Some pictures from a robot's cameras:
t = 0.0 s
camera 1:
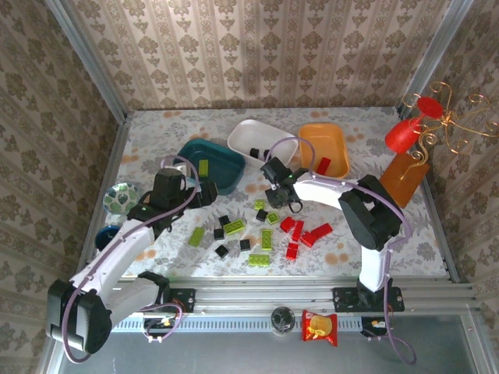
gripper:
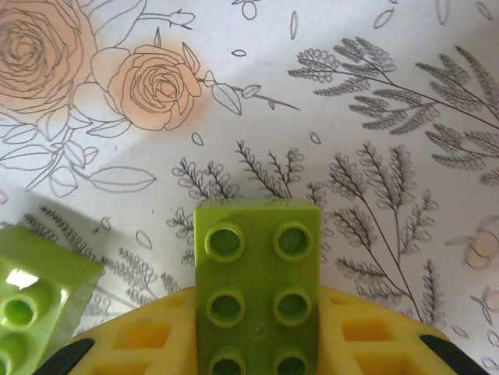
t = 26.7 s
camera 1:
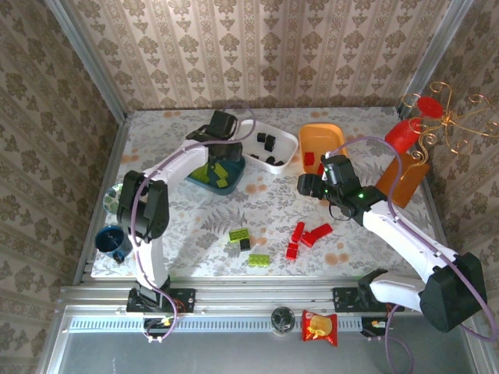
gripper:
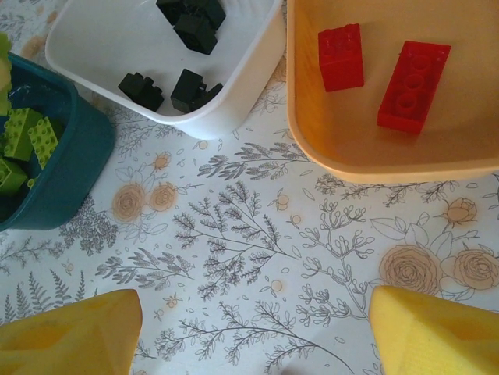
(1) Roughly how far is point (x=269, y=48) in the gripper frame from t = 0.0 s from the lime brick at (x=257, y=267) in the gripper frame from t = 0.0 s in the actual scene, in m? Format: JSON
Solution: {"value_m": 0.066}
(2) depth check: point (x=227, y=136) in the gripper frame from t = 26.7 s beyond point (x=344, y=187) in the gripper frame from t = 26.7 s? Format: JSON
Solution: {"value": true}
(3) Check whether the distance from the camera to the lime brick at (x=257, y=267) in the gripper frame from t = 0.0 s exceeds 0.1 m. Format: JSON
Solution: {"value": false}
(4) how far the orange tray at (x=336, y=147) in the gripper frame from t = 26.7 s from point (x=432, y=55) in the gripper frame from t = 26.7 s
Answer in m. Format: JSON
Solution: {"value_m": 0.094}
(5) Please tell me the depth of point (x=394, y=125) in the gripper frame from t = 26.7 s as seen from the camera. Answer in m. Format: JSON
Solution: {"value_m": 0.227}
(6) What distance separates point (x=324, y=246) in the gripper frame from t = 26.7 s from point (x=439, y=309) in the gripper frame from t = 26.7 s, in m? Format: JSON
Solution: {"value_m": 0.165}
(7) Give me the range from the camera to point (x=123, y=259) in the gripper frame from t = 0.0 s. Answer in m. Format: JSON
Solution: {"value_m": 0.099}
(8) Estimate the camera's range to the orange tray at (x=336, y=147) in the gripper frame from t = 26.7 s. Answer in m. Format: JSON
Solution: {"value_m": 0.250}
